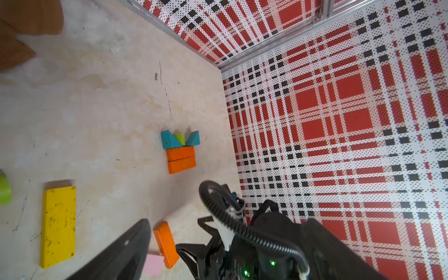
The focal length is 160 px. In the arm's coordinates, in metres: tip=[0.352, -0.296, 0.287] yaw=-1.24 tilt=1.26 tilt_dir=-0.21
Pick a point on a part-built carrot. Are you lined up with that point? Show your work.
Part-built carrot: pixel (180, 153)
Going straight down, the gripper lands at: (67, 228)
Offset right in the picture ≈ 0.168 m
Offset up in the picture ≈ 0.161 m
Picture right, in the arm's axes = (cos(yaw), sin(yaw)) = (cos(-1.24), sin(-1.24)) = (0.325, -0.946)
Picture up, in the arm's axes = (-sin(yaw), cos(yaw)) = (0.946, 0.325)
Move = offset right · picture right + offset up · picture up = 0.168 · (0.325, -0.946) + 0.161 · (0.946, 0.325) = (0.207, -0.107) m
Goal = tip + move = (0.352, -0.296) + (0.207, -0.107) = (0.559, -0.403) m
Distance to move = √(0.207² + (-0.107)²) = 0.233 m
Lined up (within 0.02 m)? 0.233 ≥ 0.02, so no
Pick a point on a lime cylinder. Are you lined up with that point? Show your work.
Lime cylinder: pixel (180, 136)
Going straight down, the gripper lands at: (67, 228)
Offset right in the picture ≈ 0.159 m
Offset up in the picture ≈ 0.201 m
Picture right, in the arm's axes = (cos(yaw), sin(yaw)) = (cos(-1.24), sin(-1.24)) = (0.325, -0.946)
Picture up, in the arm's axes = (-sin(yaw), cos(yaw)) = (0.946, 0.325)
Move = offset right · picture right + offset up · picture up = 0.159 · (0.325, -0.946) + 0.201 · (0.946, 0.325) = (0.242, -0.085) m
Goal = tip + move = (0.352, -0.296) + (0.242, -0.085) = (0.594, -0.381) m
Distance to move = √(0.242² + (-0.085)²) = 0.256 m
Lined up (within 0.02 m)? 0.256 ≥ 0.02, so no
